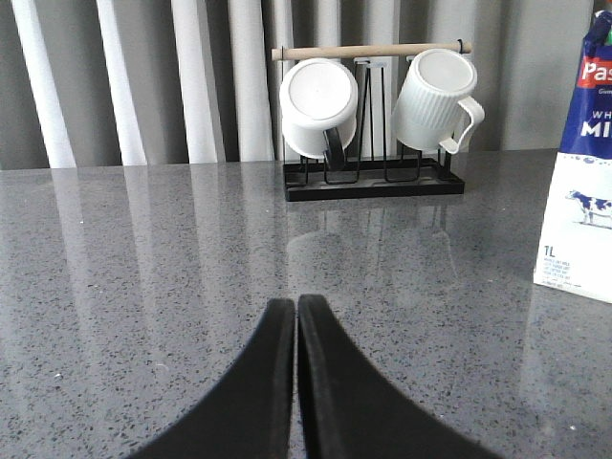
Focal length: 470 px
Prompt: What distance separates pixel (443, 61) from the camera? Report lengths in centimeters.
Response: 55.0 centimeters

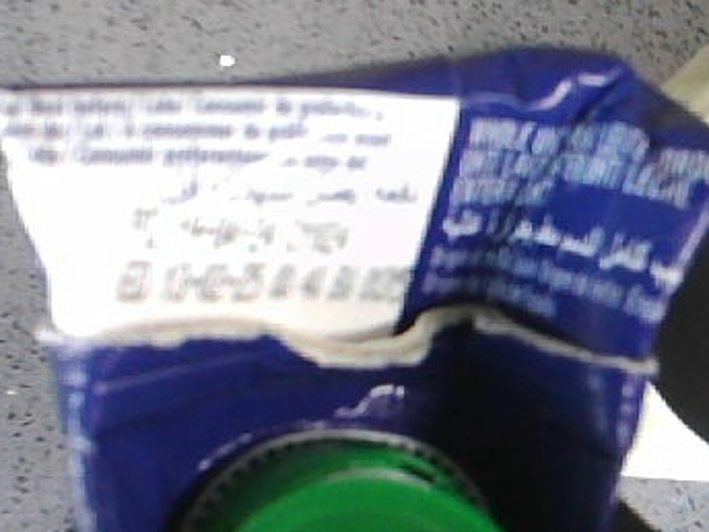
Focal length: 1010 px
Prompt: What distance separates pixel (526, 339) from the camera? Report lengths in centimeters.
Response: 8.6 centimeters

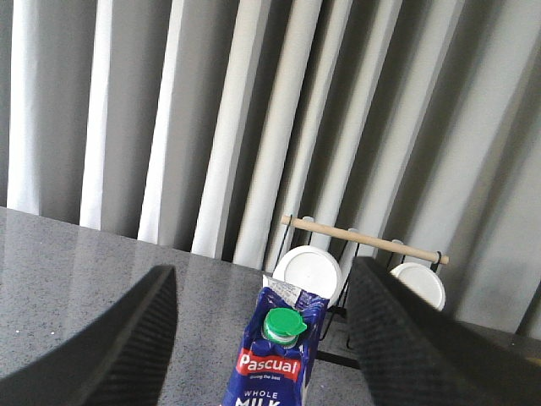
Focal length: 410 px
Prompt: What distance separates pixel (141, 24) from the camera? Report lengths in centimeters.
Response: 70.6 centimeters

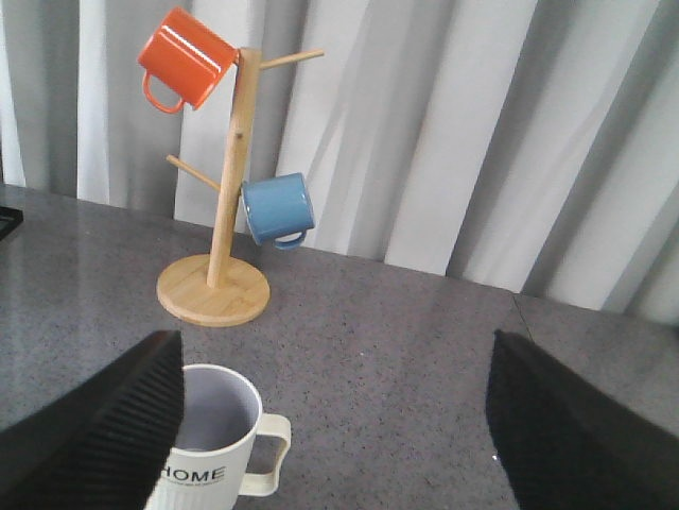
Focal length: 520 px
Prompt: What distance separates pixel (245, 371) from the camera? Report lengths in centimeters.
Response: 54.5 centimeters

